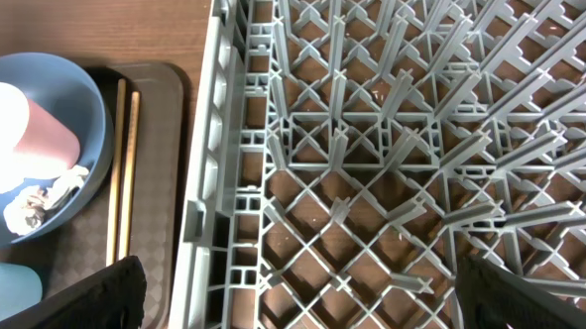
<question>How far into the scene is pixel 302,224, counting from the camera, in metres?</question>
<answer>0.316 metres or so.</answer>
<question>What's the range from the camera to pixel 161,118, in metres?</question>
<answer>Estimated at 0.359 metres.</answer>
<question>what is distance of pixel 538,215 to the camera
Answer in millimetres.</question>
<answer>Close to 247 millimetres.</answer>
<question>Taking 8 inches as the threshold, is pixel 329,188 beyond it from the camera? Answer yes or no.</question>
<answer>Yes</answer>
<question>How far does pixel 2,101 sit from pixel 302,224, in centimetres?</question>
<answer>approx 28.3 centimetres</answer>
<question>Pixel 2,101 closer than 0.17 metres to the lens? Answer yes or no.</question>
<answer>No</answer>
